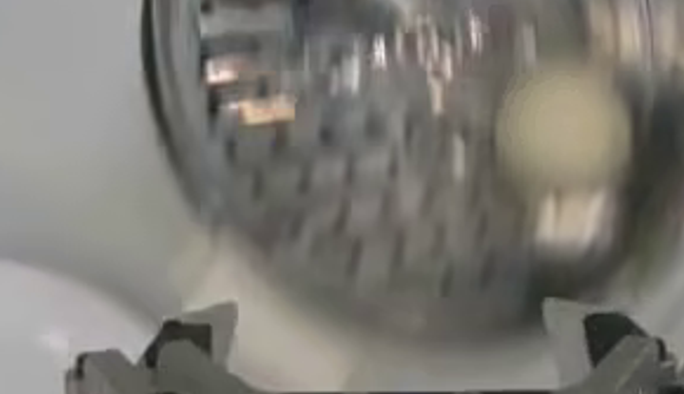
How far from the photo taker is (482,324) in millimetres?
428

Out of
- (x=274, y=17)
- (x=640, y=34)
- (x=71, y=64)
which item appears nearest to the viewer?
(x=274, y=17)

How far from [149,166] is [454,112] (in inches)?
8.29

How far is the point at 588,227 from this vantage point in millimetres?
413

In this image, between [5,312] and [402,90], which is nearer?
[402,90]

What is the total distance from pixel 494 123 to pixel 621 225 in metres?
0.085

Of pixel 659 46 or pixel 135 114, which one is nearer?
pixel 659 46

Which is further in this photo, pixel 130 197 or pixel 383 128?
pixel 130 197

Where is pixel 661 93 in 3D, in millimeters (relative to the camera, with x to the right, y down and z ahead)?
(179, -58, 427)

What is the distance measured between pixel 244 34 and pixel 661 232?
0.230m

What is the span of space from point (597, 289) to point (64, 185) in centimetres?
32.8

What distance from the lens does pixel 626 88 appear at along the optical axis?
0.442 m

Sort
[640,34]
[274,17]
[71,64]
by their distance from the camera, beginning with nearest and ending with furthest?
[274,17], [640,34], [71,64]

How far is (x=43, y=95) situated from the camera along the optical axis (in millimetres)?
495

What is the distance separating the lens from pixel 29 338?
48.9 cm

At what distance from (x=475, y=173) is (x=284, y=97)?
0.375ft

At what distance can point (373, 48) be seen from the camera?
1.335 ft

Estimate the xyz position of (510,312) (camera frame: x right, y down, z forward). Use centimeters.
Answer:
(9.2, 6.2, 42.5)

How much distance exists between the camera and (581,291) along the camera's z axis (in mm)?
397

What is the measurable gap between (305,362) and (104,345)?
134mm

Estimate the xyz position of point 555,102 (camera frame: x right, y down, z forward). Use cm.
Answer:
(11.2, -4.9, 40.1)

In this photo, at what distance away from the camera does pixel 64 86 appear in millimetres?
498

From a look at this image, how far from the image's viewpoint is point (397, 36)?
41.1 cm
